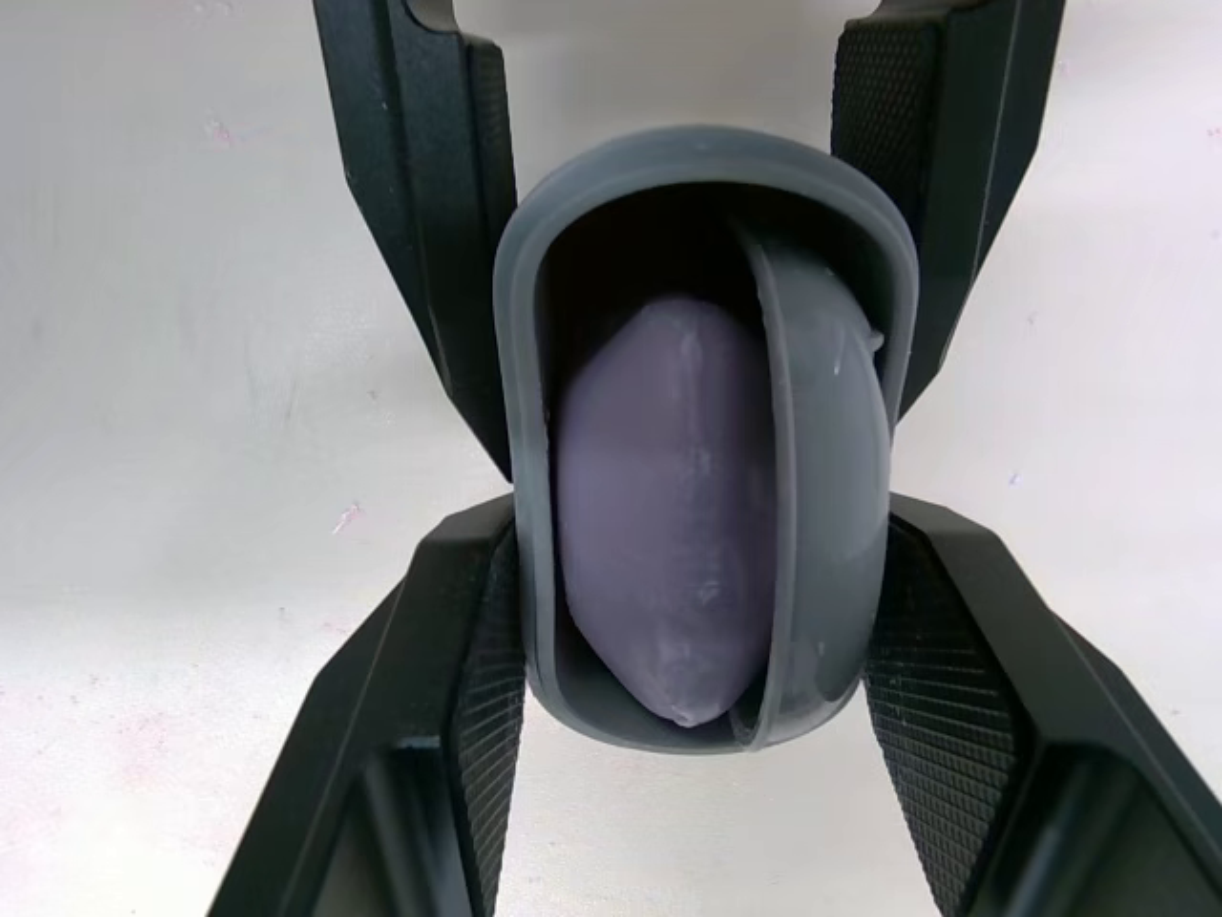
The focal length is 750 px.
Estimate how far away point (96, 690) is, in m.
0.15
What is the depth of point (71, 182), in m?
0.14
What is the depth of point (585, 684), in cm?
8.3
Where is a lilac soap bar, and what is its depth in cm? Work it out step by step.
Position in the image: (663, 453)
Edges: (659, 301), (672, 719)
Size in the image = √((672 − 659)² + (719 − 301)²) = 418 px
True size ≈ 4.1 cm
Distance from the camera = focal length × true size / size in the image = 750 × 4.1 / 418 = 7.4 cm
